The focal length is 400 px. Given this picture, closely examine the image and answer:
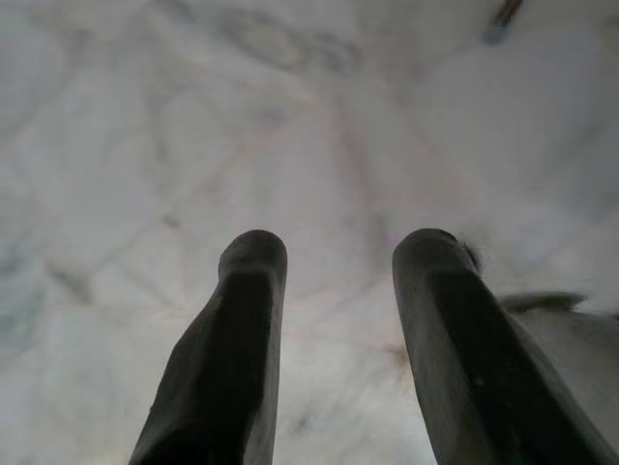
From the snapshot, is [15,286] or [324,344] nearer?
[324,344]

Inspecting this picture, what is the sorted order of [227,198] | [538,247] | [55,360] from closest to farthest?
[538,247]
[227,198]
[55,360]

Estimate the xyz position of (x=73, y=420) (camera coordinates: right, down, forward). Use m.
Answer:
(-0.472, 0.370, 0.773)

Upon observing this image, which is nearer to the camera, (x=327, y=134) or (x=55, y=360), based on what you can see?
(x=327, y=134)

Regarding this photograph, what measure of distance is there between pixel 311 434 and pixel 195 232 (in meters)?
0.390

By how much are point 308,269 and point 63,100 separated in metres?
0.646

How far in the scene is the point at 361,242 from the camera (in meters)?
0.628

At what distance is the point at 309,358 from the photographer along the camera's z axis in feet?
2.133

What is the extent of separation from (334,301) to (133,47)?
0.651 metres

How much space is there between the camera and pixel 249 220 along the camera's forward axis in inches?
25.79

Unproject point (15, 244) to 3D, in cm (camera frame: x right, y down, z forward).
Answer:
(-61.4, 2.6, 81.3)

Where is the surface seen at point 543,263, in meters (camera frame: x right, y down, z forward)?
(0.343, 0.046, 0.590)

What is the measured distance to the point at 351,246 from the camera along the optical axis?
0.630 meters

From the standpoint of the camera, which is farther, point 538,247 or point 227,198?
point 227,198

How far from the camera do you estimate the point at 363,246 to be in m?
0.628

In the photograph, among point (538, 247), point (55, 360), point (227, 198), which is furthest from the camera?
point (55, 360)

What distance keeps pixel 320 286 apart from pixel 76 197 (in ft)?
1.768

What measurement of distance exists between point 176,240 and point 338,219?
0.946 feet

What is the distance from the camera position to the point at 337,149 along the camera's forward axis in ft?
2.052

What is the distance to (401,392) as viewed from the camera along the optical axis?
629mm

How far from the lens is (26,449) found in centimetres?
79.5

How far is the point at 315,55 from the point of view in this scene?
2.063ft

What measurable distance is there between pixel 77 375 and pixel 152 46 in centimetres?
66.2
